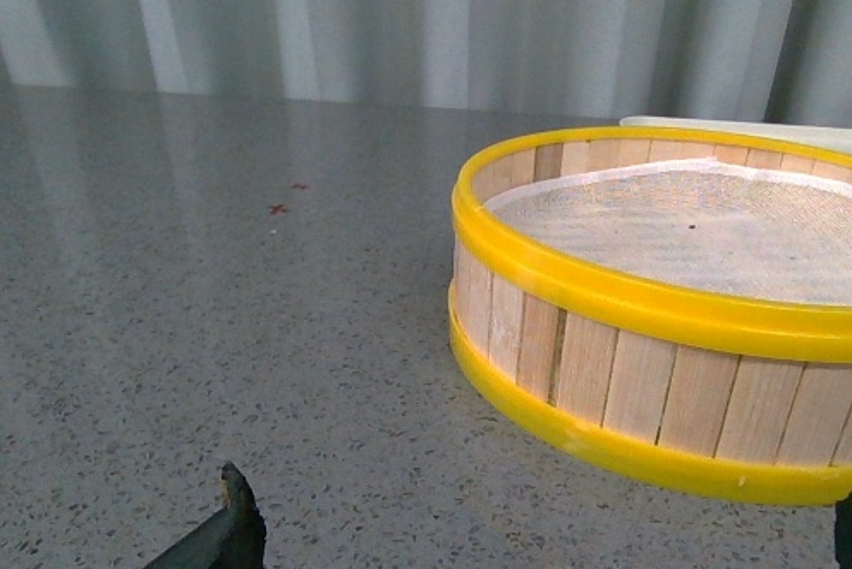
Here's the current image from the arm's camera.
**Question:** Tell me the along-axis distance from the gripper's tips to the basket at (742, 282). (Unit: cm)
**Answer:** 19.3

**Question:** For this frame, decide whether the end effector is aligned with the basket at (742, 282) to within 4.8 centimeters. Yes or no?
**Answer:** No

